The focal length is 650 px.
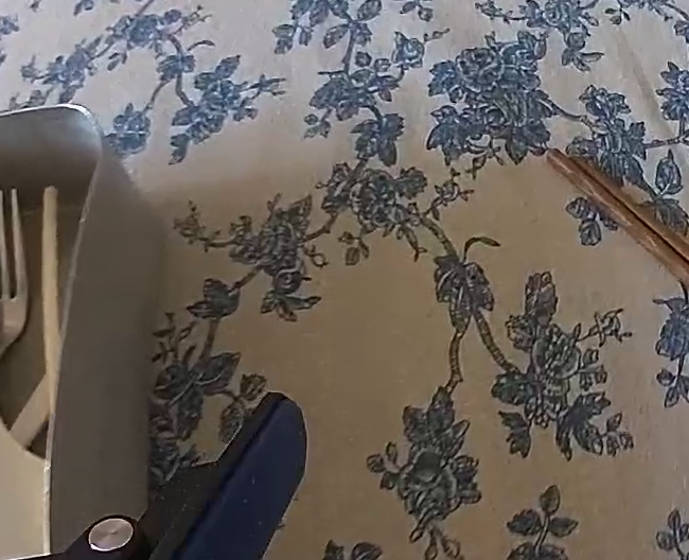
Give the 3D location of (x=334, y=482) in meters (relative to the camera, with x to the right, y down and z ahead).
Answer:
(-0.005, 0.058, 0.183)

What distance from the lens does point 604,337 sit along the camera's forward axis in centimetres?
18.7

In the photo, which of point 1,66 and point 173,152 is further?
point 1,66

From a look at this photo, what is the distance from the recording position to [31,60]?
11.80 inches

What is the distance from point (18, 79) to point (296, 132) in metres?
0.17

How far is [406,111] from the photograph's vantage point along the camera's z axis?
24.1 cm

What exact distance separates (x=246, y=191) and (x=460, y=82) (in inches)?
3.62

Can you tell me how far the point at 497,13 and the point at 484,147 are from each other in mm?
78

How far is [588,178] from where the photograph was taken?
0.688 feet

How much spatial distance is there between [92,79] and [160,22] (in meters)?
0.04

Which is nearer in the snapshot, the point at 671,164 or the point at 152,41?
the point at 671,164

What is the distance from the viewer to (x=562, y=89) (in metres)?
0.23

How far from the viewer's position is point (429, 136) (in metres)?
0.23

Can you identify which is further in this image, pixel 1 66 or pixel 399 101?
pixel 1 66

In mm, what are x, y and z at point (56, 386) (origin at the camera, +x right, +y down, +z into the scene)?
(-73, 27, 150)

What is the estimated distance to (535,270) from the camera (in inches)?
7.95

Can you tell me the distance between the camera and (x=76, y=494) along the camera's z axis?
0.15m

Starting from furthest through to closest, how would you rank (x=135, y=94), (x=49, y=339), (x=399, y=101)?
(x=135, y=94), (x=399, y=101), (x=49, y=339)

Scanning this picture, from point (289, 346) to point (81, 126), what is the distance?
9.8cm

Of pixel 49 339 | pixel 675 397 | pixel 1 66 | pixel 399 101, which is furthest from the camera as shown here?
pixel 1 66

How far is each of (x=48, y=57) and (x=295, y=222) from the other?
180 millimetres

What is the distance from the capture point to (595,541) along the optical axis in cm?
16.1

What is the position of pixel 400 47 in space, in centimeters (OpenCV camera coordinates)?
(2.0, -9.6, 25.8)
